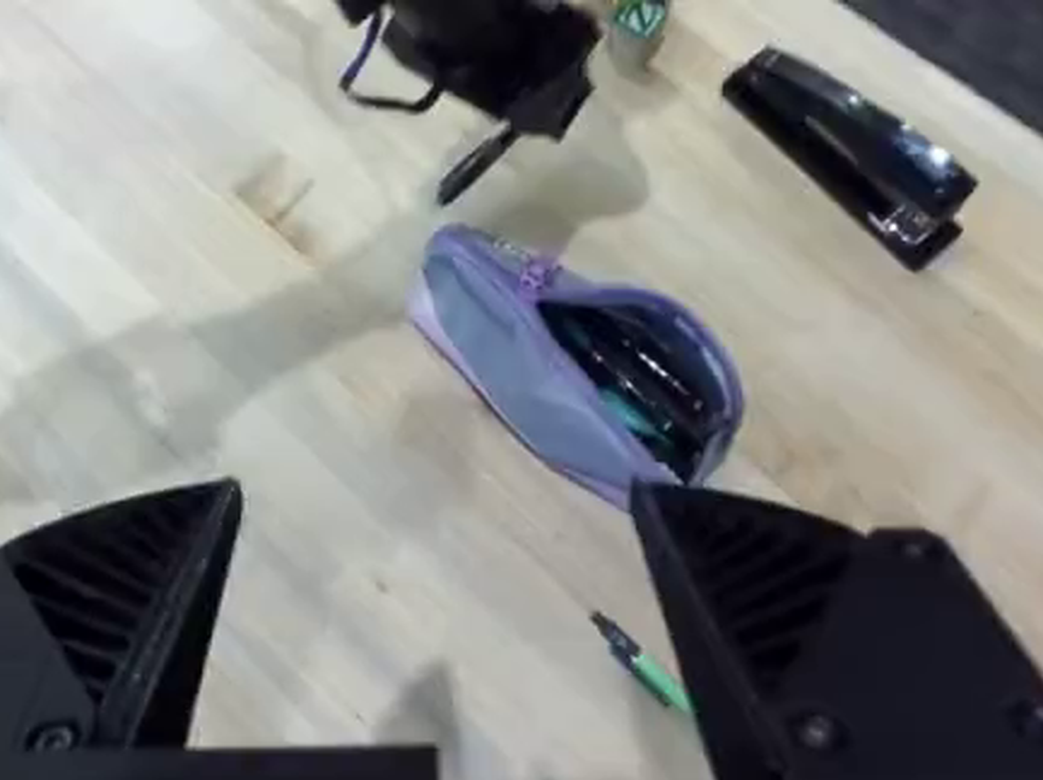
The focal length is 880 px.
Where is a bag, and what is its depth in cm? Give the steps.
Position in the image: (637, 362)
Edges: (423, 273), (726, 450)
Apparent size = √((726 - 423)² + (450 - 273)²) = 351 px
Actual size ≈ 20.9 cm
Depth = focal length × actual size / apparent size = 880 × 20.9 / 351 = 52.4 cm
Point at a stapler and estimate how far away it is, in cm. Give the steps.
Position in the image: (882, 169)
Edges: (761, 54), (955, 237)
Apparent size = √((955 - 761)² + (237 - 54)²) = 267 px
Actual size ≈ 17.4 cm
Depth = focal length × actual size / apparent size = 880 × 17.4 / 267 = 57.3 cm
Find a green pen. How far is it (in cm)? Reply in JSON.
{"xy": [658, 682], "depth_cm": 50.4}
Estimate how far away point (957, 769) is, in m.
0.10
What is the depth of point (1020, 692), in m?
0.11
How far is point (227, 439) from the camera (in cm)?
57.0
